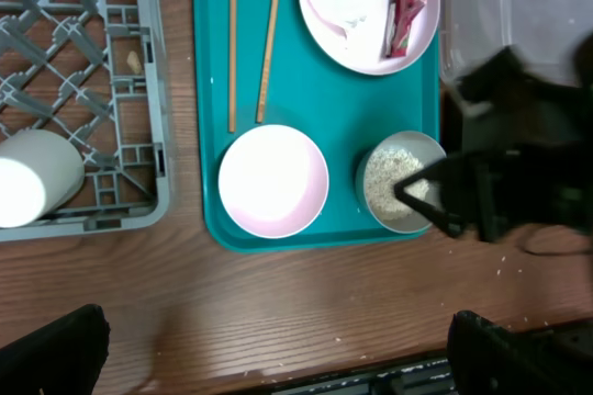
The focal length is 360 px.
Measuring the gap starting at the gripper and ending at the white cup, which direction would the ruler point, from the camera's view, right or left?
left
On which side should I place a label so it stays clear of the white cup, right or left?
right
